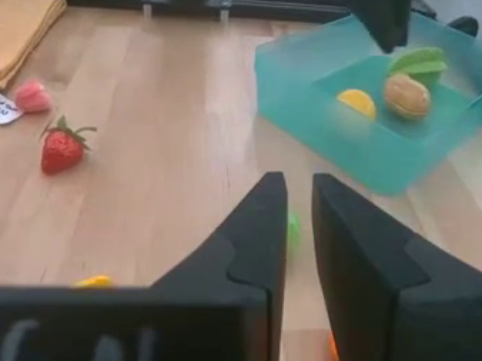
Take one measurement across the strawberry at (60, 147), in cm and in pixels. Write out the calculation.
Actual span: about 3.1 cm
Opposite edges: (44, 142), (82, 154)
Span in pixels = sqrt((82 - 44)^2 + (154 - 142)^2) = 40 px
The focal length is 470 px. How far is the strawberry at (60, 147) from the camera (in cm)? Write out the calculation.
Distance from the camera = focal length * actual span / span in pixels = 470 * 3.1 / 40 = 36.4 cm
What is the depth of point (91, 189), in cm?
37.0
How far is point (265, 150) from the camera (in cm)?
43.7
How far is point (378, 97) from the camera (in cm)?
53.7
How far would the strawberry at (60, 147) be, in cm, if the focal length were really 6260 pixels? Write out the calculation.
Distance from the camera = focal length * actual span / span in pixels = 6260 * 3.1 / 40 = 485.1 cm
